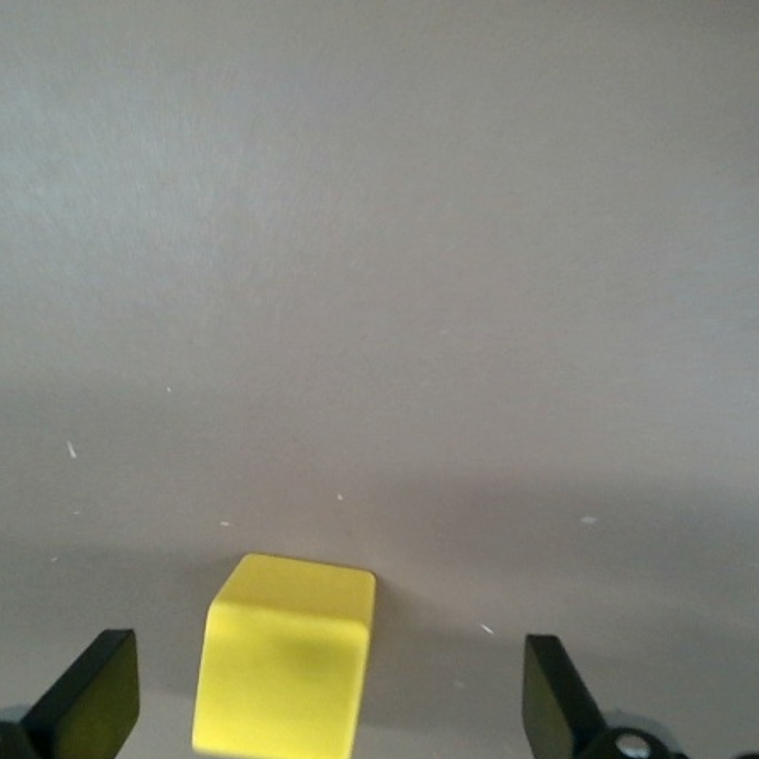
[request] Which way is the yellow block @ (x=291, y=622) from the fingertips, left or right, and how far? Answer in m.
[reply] 0.016 m left or so.
